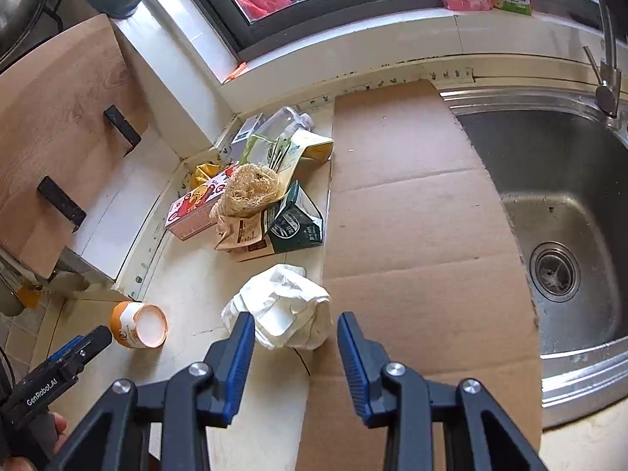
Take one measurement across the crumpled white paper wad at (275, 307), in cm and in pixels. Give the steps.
Actual span ≈ 6.2 cm
Opposite edges: (275, 349), (277, 264)
Apparent span = sqrt((277 - 275)^2 + (349 - 264)^2) = 85 px
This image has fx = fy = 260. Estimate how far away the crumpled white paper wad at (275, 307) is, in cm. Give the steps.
Distance from the camera = focal length * actual span / apparent span = 260 * 6.2 / 85 = 19.0 cm
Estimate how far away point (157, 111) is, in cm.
36.1
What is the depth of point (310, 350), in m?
0.191
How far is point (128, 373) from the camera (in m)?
0.267
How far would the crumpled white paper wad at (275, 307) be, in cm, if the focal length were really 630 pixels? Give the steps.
Distance from the camera = focal length * actual span / apparent span = 630 * 6.2 / 85 = 46.0 cm
